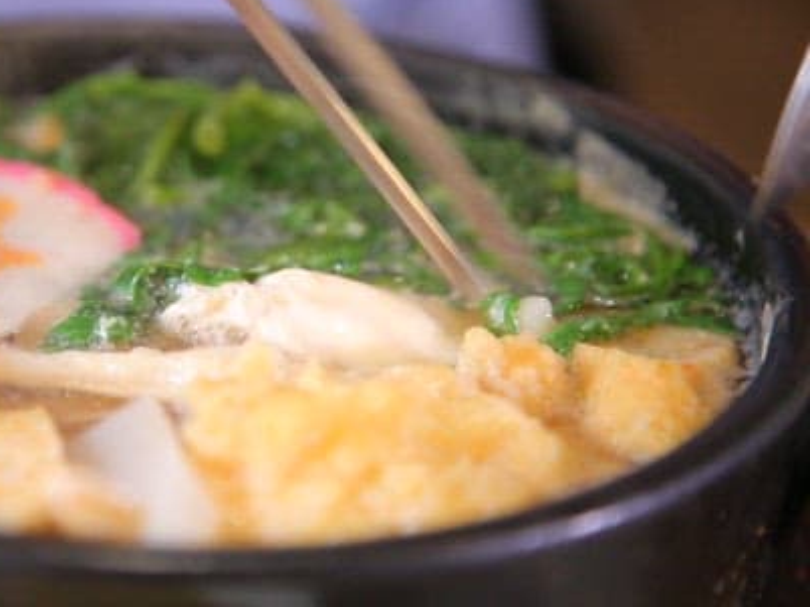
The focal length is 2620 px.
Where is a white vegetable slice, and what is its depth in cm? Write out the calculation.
Pixel: (150, 472)
Endpoints: (105, 418), (206, 541)
Apparent span = sqrt((206 - 105)^2 + (541 - 418)^2) = 159 px
True span ≈ 1.6 cm
Distance = focal length * true span / apparent span = 2620 * 1.6 / 159 = 26.4 cm
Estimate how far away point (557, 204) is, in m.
0.349
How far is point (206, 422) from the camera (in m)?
0.266
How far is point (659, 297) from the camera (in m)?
0.322
